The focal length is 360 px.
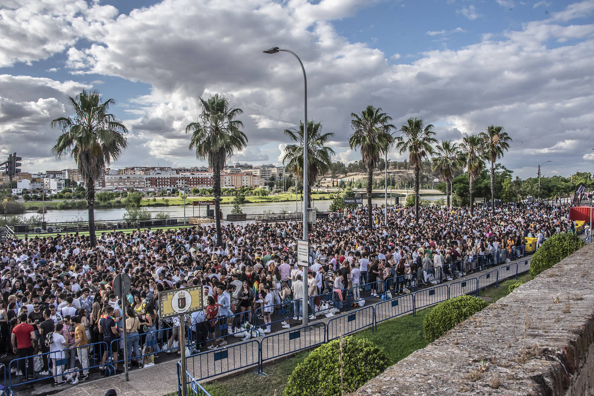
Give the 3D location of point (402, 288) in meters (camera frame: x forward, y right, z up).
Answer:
(14.64, 4.25, -3.67)

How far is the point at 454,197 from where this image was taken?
63656 millimetres

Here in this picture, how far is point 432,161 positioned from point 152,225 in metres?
34.0

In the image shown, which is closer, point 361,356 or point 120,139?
point 361,356

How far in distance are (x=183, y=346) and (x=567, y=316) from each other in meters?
5.08

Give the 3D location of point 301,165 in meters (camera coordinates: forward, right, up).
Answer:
(24.56, 0.34, 2.23)

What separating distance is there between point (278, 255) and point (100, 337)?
8227 millimetres

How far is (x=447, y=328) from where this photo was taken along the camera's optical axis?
24.7ft

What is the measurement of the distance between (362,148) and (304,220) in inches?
748

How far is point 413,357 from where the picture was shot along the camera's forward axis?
3477mm

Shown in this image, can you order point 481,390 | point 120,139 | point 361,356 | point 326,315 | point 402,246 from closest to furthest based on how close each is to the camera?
point 481,390, point 361,356, point 326,315, point 402,246, point 120,139

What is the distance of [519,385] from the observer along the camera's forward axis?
8.80 ft

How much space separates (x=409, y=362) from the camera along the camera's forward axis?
132 inches

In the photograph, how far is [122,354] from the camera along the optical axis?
8.79 meters

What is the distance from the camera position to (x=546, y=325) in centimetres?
394

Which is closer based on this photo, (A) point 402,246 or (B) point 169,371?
(B) point 169,371

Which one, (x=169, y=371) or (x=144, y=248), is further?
(x=144, y=248)

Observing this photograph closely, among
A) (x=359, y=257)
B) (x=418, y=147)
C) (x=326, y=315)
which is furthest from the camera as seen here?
(x=418, y=147)

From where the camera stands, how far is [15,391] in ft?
24.6

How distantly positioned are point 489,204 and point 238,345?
62084mm

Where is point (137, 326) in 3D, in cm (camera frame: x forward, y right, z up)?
(874, -384, -311)

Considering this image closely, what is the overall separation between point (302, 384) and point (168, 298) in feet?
7.58

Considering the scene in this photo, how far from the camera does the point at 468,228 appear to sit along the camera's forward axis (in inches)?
1011
